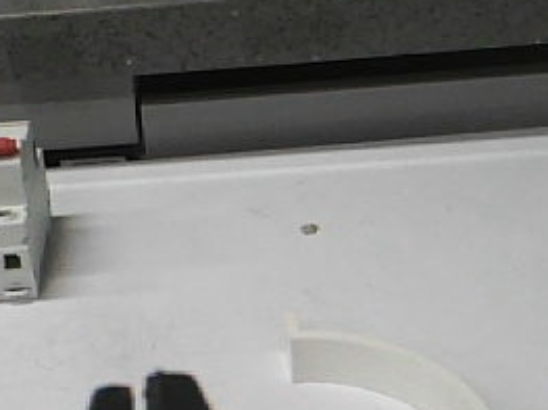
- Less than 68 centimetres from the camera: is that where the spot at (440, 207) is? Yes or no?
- Yes
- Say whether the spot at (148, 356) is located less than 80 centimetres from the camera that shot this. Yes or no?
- Yes
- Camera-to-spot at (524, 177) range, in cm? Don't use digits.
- Fifty-five centimetres
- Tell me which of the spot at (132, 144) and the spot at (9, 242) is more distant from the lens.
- The spot at (132, 144)
